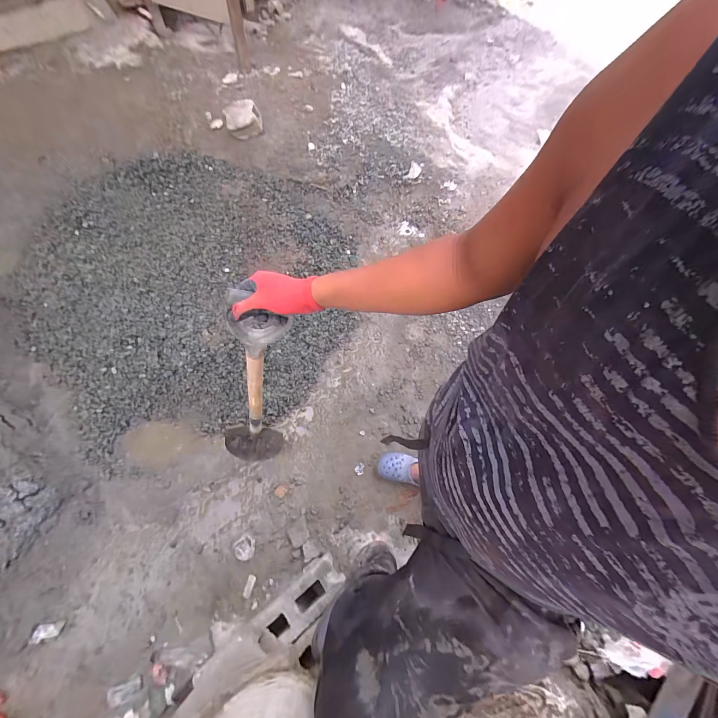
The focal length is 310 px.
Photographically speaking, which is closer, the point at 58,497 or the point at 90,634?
the point at 90,634

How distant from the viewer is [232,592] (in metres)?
1.121

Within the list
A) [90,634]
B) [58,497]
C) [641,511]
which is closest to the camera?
[641,511]

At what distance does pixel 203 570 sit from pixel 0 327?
1.352m

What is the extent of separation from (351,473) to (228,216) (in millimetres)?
1471

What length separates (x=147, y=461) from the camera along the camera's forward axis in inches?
50.69

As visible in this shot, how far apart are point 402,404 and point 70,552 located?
4.503 feet

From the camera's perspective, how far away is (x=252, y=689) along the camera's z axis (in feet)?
1.709

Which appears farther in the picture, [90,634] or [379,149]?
[379,149]

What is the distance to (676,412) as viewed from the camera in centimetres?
16.1

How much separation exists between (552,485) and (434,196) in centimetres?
215.8

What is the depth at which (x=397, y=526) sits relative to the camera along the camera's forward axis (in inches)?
48.06

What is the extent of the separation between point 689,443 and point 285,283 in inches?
18.53

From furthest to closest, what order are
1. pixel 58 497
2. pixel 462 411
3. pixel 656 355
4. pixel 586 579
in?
pixel 58 497 → pixel 462 411 → pixel 586 579 → pixel 656 355

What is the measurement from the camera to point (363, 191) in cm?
203.9

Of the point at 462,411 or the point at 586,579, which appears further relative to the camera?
the point at 462,411

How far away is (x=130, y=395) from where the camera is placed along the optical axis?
4.311 feet

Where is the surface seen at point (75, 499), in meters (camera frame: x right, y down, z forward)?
(-1.062, 0.525, 1.162)

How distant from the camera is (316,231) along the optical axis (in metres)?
1.718

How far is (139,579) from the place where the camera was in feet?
3.670

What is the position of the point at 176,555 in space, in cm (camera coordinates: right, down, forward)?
(-68.1, 73.4, 116.0)

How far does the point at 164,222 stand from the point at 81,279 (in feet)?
1.553

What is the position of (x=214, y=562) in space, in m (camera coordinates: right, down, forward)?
(-0.543, 0.764, 1.165)
